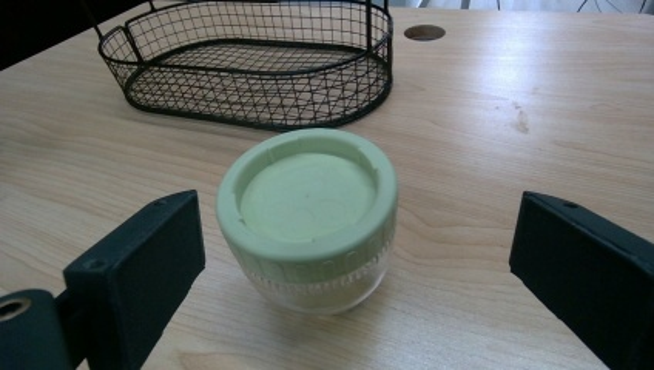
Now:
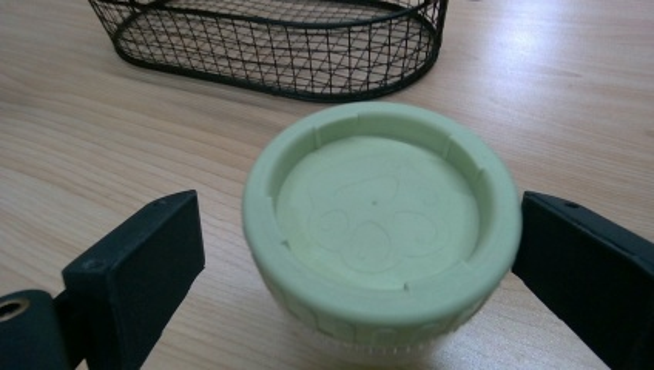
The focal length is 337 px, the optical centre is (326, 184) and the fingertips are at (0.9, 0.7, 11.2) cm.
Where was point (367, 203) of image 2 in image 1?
[303, 196]
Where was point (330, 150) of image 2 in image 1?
[281, 163]
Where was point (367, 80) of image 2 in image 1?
[330, 112]
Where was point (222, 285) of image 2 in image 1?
[215, 277]
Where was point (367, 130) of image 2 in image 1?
[307, 148]
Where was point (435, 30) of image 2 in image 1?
[388, 67]
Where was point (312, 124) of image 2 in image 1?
[266, 146]
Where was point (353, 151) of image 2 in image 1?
[297, 163]
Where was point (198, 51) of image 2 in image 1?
[193, 97]
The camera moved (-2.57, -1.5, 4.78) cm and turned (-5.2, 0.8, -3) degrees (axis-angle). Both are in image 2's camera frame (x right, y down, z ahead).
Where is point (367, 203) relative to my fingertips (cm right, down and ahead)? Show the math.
Same point in image 1: (303, 196)
Lens distortion: small
Without the rotation = (303, 196) rotated by (5.2, -0.8, 3) degrees = (298, 164)
Disparity in x = 298 - 367 = -69 px
Pixels from centre = 298 - 326 = -28 px
Depth = (focal length · move right - pixels from centre · move ahead) / disparity = (337 · (-2.57) - (-28) · 4.78) / (-69) = (-866.09 - (-133.84)) / (-69) = -732.25 / (-69) = 10.6 cm
Right of the camera = (x - centre x) · depth / focal length = (367 - 326) · 10.6 / 337 = 1.3 cm
Down from the camera = (y - centre y) · depth / focal length = (203 - 184) · 10.6 / 337 = 0.6 cm
Offset = (right, down, depth) - fingertips = (1.3, 0.6, 10.6) - (0.9, 0.7, 11.2) = (0.4, -0.1, -0.6) cm
Between the fingers? yes
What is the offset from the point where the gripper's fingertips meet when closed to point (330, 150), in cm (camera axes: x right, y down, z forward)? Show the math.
Same point in image 1: (281, 163)
Lens distortion: small
Without the rotation = (281, 163) rotated by (5.2, -0.8, 3) degrees = (278, 129)
Disparity in x = 278 - 330 = -52 px
Pixels from centre = 278 - 326 = -48 px
Depth = (focal length · move right - pixels from centre · move ahead) / disparity = (337 · (-2.57) - (-48) · 4.78) / (-52) = (-866.09 - (-229.44)) / (-52) = -636.65 / (-52) = 12.2 cm
Right of the camera = (x - centre x) · depth / focal length = (330 - 326) · 12.2 / 337 = 0.1 cm
Down from the camera = (y - centre y) · depth / focal length = (150 - 184) · 12.2 / 337 = -1.2 cm
Offset = (right, down, depth) - fingertips = (0.1, -1.2, 12.2) - (0.9, 0.7, 11.2) = (-0.8, -1.9, 1.0) cm
Between the fingers? no
